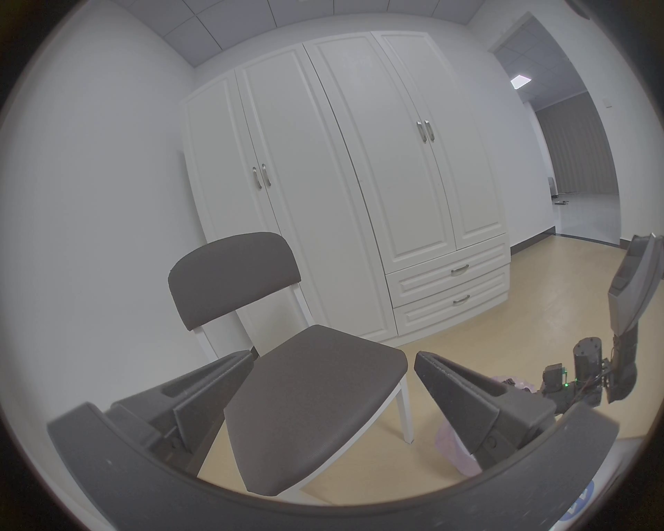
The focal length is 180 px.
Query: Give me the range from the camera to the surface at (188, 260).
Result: 40.8 centimetres
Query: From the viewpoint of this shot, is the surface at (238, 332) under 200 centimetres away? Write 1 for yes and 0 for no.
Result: 1
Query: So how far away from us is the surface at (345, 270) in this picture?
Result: 82.5 centimetres
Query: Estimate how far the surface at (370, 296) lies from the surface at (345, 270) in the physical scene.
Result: 17.9 centimetres
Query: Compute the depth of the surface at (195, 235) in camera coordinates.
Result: 99.4 centimetres
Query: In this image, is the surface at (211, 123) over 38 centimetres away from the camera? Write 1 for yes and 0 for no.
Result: 1
